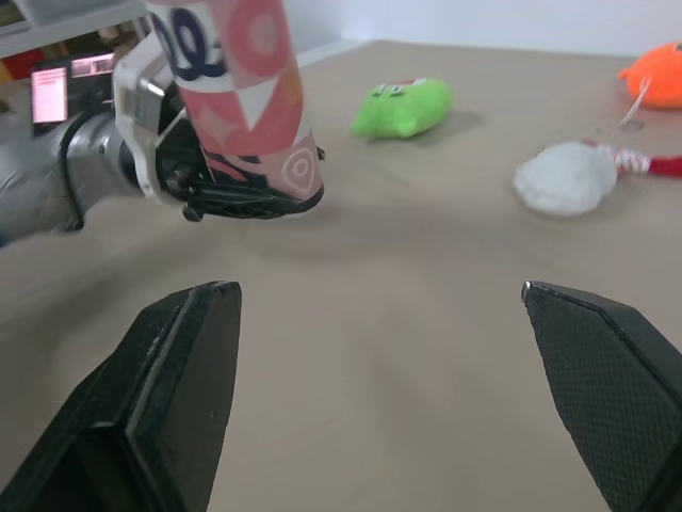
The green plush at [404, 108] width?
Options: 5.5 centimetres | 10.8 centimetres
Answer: 5.5 centimetres
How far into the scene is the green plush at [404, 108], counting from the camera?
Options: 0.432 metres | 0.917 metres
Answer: 0.432 metres
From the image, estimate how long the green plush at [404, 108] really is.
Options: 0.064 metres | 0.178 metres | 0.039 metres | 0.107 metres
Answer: 0.107 metres
